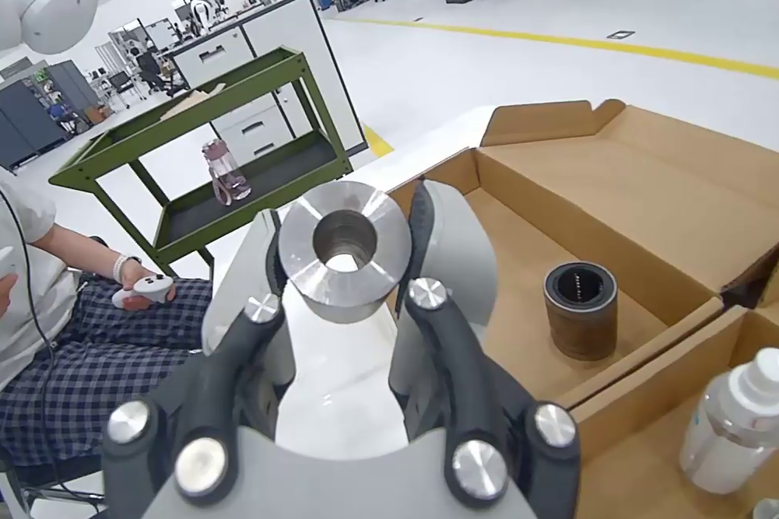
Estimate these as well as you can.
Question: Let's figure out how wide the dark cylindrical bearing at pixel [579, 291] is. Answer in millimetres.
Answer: 50

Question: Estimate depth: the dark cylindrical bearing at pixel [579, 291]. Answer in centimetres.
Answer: 30.4

